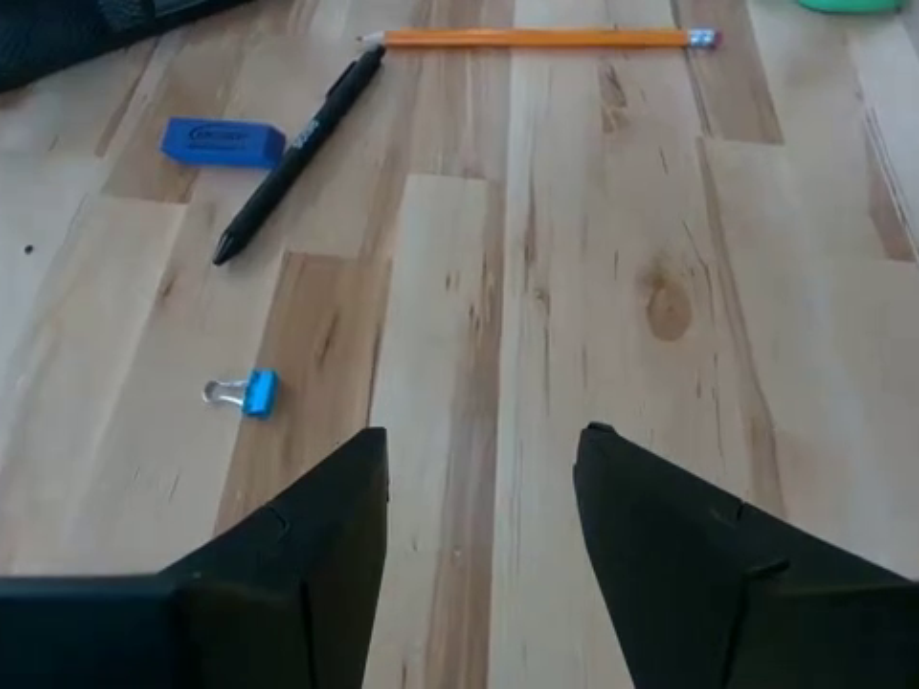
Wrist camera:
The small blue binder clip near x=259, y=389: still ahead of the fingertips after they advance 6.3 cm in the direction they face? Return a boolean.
true
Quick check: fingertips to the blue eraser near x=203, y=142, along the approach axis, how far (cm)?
17.7 cm
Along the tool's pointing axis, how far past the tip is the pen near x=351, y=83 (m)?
0.211 m
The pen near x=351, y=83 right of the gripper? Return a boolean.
false
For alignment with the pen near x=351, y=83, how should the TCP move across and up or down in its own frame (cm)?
left 4.9 cm, up 7.4 cm
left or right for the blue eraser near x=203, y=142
left
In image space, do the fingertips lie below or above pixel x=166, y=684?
above
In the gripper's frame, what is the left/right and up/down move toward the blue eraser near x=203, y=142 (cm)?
left 10.8 cm, up 4.9 cm
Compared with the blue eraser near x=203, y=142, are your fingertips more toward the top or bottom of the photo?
bottom
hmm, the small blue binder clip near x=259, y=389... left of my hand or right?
left
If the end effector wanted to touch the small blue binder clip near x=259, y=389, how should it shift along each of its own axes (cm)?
left 7.0 cm, down 2.9 cm, forward 9.5 cm
